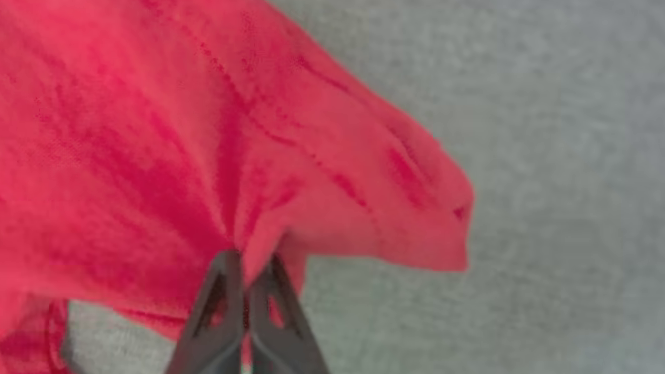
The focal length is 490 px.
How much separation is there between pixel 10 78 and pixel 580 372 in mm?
199

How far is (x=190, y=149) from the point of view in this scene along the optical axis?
0.125m

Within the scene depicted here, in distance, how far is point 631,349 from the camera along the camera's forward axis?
6.96 inches

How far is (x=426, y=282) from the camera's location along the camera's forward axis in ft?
0.514

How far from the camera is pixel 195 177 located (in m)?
0.129

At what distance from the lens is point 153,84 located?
0.123 m

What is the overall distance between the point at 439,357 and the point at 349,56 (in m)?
0.098

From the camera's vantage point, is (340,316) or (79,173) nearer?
(79,173)

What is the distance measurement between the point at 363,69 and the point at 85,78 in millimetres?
75

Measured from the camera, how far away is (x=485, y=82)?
0.151m

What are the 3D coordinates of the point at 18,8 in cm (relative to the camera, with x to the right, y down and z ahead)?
(-8.1, -4.7, 11.9)

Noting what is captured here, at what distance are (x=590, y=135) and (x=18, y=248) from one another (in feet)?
0.556

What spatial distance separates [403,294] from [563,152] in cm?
6.3

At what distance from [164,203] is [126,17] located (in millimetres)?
49

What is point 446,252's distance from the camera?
0.498ft

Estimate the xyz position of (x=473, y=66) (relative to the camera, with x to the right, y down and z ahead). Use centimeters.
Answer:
(3.8, -3.3, 14.9)

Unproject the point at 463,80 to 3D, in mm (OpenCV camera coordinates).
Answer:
(35, -29, 149)

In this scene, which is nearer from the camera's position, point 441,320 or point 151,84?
point 151,84

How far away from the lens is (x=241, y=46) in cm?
12.8

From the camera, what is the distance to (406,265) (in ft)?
0.500

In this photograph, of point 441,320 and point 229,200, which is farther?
point 441,320
